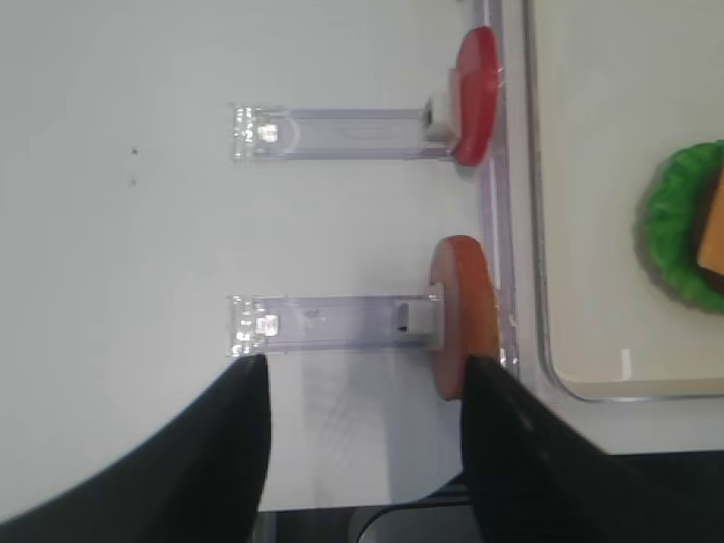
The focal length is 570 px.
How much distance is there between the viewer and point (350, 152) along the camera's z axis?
378 mm

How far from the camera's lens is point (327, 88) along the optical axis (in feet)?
1.249

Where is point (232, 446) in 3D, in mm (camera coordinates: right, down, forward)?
(-21, 28, 92)

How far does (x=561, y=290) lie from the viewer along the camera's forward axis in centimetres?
38.1

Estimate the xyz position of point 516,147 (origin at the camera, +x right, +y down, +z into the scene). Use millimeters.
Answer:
(105, -84, 383)

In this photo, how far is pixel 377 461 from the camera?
0.358 metres

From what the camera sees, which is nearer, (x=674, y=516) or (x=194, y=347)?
(x=674, y=516)

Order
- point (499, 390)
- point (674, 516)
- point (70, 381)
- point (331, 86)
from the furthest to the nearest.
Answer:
point (331, 86) → point (70, 381) → point (499, 390) → point (674, 516)

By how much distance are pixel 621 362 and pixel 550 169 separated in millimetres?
137

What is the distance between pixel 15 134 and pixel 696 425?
0.477 metres

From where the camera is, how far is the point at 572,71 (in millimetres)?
396

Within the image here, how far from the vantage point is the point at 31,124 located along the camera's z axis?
36.3 cm

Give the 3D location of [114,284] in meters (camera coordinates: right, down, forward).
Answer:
(-0.154, 0.008, 0.357)

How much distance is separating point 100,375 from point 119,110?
0.554 ft

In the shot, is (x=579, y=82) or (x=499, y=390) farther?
(x=579, y=82)

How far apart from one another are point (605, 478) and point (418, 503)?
30.7cm

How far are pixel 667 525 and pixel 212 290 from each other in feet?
1.065

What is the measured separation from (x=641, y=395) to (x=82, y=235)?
36.9cm

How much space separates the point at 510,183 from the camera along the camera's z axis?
38.1cm

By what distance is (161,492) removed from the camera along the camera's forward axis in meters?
0.071

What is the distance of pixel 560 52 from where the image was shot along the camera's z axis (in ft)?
1.303

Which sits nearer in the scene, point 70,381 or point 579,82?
point 70,381

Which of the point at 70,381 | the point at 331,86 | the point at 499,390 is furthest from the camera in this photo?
the point at 331,86
